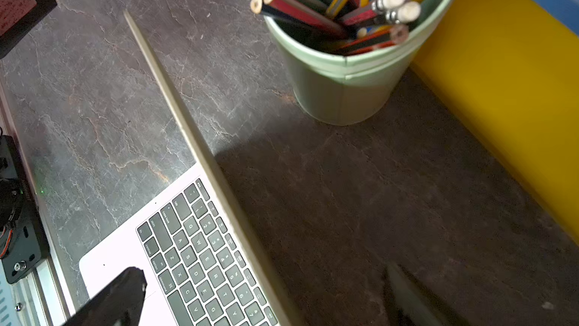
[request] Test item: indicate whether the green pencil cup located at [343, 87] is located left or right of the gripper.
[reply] right
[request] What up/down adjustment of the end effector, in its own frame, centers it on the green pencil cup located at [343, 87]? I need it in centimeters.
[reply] up: 4.3
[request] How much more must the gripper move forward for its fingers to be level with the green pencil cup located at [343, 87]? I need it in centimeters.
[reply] 9.0
